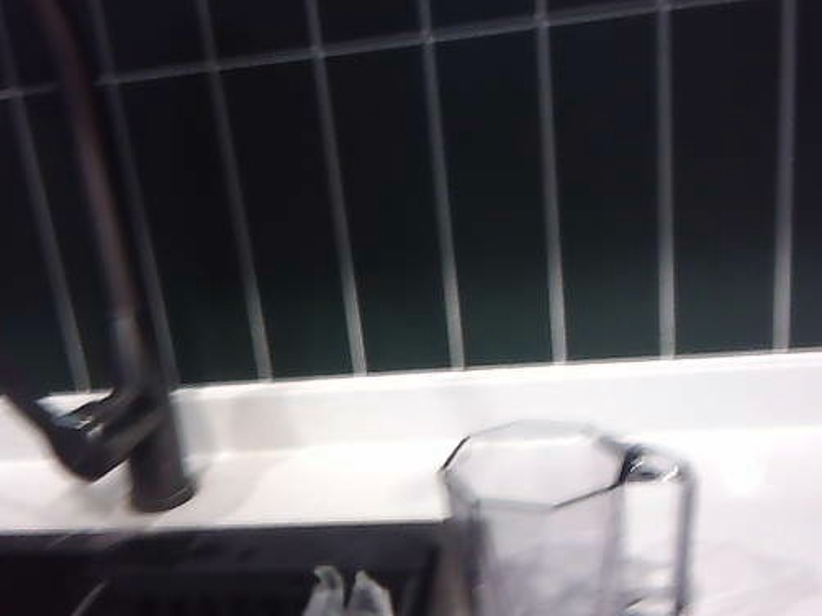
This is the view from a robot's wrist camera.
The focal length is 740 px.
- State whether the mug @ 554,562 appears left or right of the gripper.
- Hmm, right.
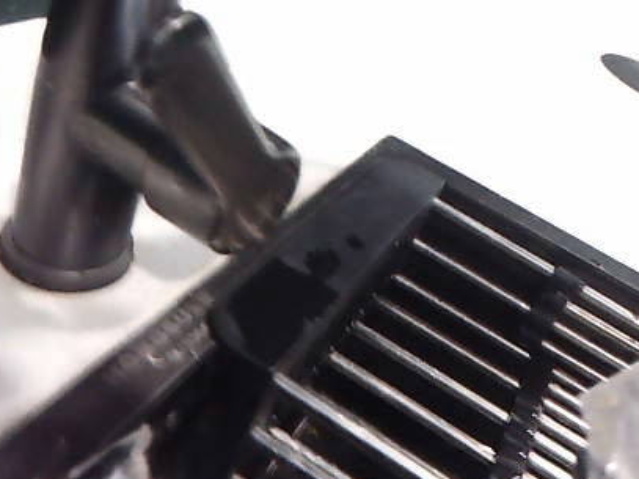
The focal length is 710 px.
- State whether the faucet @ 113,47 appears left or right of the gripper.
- Hmm, left.
